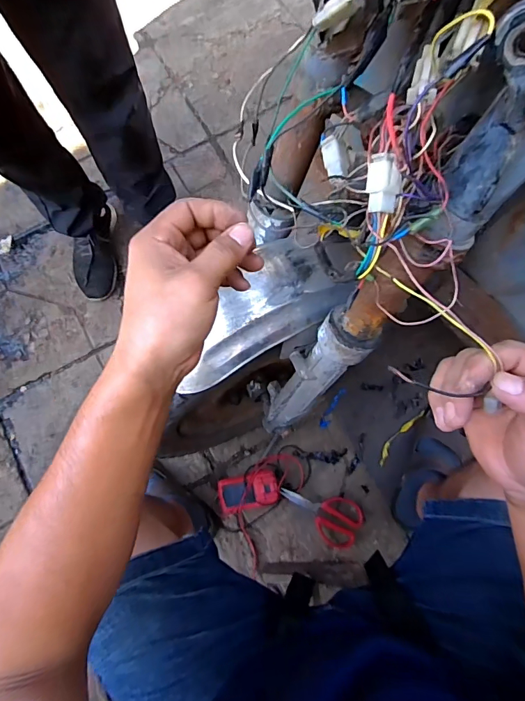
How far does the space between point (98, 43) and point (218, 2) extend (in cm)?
93.3

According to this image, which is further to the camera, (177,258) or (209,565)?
(209,565)

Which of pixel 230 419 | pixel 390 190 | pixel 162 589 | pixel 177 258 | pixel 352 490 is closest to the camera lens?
pixel 390 190

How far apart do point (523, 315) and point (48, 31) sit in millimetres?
809

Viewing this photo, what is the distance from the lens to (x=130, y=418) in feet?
0.901

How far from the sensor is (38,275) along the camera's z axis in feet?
3.562

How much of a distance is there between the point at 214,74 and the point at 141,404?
4.207 ft

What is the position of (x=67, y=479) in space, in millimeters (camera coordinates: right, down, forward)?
(-131, 87, 272)

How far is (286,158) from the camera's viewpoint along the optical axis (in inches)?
17.69

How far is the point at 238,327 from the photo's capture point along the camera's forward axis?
0.456 metres

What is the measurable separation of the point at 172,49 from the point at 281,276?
118.2 centimetres

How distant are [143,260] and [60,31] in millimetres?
534

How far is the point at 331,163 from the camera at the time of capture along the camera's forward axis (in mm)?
306

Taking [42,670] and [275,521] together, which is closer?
[42,670]

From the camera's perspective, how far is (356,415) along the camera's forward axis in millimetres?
966

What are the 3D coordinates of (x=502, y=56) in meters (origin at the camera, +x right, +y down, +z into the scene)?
(0.113, -0.138, 0.191)

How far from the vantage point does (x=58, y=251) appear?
109.8cm

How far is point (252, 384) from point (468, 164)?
0.515 m

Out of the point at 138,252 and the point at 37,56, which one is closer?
the point at 138,252

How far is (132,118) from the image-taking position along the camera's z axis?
2.383 ft

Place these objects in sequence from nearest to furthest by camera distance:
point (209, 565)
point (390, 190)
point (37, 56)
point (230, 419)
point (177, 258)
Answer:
point (390, 190), point (177, 258), point (209, 565), point (37, 56), point (230, 419)

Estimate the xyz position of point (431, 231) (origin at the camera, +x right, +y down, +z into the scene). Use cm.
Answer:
(12.6, -8.9, 30.4)

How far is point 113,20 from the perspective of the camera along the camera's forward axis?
2.026 ft
